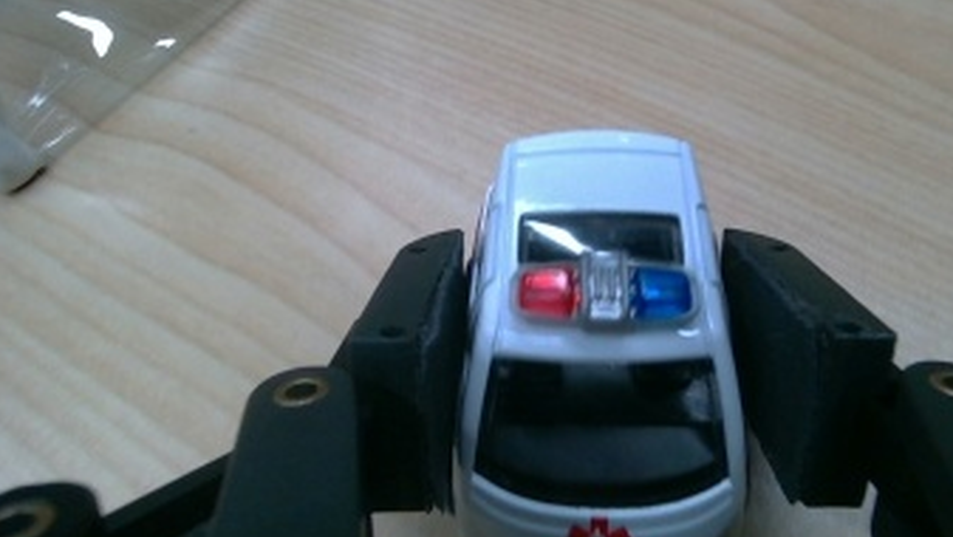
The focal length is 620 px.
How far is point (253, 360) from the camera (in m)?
0.12
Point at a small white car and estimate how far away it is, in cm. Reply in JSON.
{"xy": [603, 445], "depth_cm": 7.2}
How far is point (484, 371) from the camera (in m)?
0.08
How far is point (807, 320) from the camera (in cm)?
7.0
